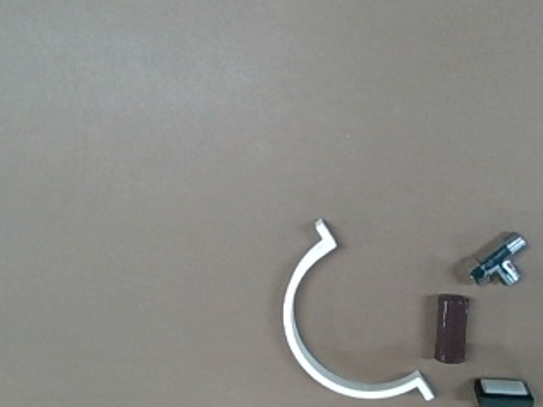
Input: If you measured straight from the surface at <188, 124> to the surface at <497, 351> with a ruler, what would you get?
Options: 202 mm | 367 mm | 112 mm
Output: 367 mm
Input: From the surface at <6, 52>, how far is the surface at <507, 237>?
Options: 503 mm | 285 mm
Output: 503 mm
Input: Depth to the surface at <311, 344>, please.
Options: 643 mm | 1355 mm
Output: 643 mm
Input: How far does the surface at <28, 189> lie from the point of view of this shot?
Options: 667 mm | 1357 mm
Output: 667 mm
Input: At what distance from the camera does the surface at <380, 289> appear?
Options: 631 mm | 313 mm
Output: 631 mm
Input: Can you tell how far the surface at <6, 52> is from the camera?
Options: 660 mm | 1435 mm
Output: 660 mm
